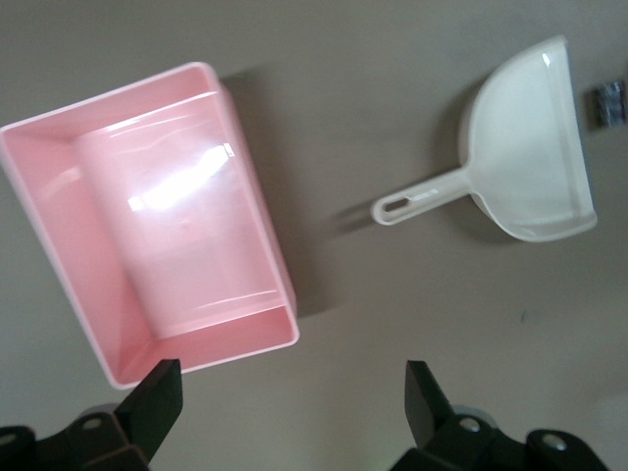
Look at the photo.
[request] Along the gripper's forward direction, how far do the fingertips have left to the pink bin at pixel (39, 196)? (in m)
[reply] Something like 0.267 meters.
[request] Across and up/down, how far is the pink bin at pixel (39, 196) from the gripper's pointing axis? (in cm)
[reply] Move 30.1 centimeters left and 8.7 centimeters up.
